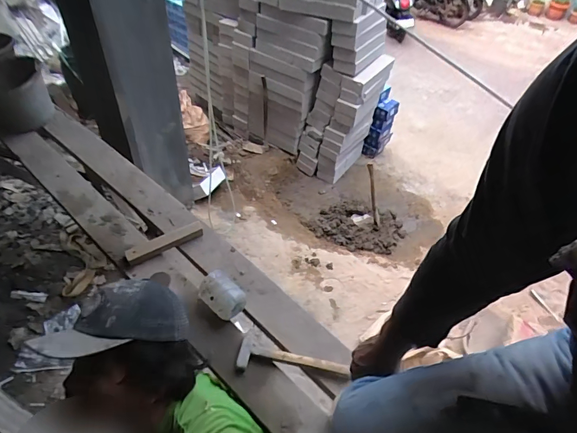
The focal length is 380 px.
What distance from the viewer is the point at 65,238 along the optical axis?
7.974ft

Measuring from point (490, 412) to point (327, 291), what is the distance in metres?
2.21

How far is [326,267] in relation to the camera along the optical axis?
276.5cm

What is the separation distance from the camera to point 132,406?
654 millimetres

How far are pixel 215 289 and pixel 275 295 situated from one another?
167mm

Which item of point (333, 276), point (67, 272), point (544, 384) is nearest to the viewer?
point (544, 384)

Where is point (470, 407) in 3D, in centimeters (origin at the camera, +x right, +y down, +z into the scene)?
(20.3, 21.3, 42.0)

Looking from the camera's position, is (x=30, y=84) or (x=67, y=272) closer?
(x=30, y=84)

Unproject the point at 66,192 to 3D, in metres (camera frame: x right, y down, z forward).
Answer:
(-0.715, -0.078, 1.219)

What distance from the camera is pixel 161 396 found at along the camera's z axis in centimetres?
66.7

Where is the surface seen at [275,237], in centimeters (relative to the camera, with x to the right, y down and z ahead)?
(-9.6, 15.7, 284.6)

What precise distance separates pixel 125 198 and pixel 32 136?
492mm

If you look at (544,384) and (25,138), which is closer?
(544,384)

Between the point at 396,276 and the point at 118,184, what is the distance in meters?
2.12

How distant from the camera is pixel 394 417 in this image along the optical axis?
0.44 meters

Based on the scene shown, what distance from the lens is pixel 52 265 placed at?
2.30 meters

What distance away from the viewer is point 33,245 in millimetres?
2358

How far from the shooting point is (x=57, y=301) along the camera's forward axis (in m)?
2.23

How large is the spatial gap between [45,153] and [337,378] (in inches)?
48.15

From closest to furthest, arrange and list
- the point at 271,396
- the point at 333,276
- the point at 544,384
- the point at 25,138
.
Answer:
the point at 544,384 → the point at 271,396 → the point at 25,138 → the point at 333,276

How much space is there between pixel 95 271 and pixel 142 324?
77.88 inches

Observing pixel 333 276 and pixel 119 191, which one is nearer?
pixel 119 191

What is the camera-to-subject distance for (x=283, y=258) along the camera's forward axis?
2.67 meters
